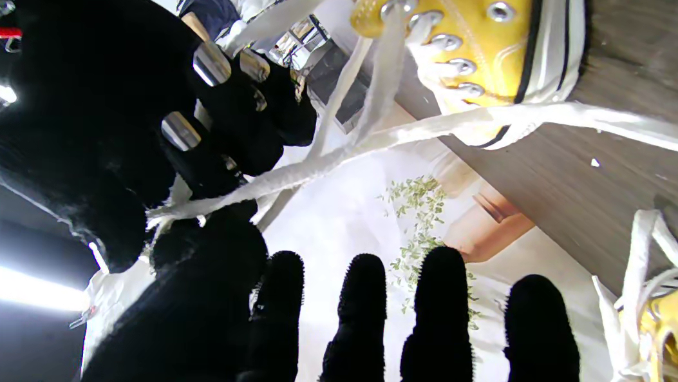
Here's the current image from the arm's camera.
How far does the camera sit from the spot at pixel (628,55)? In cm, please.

13.8

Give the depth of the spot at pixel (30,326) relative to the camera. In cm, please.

215.2

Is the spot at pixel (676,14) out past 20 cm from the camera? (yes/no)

no

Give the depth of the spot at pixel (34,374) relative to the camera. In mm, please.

2016

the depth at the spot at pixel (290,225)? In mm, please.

701

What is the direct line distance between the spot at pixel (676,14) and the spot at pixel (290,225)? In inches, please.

25.0

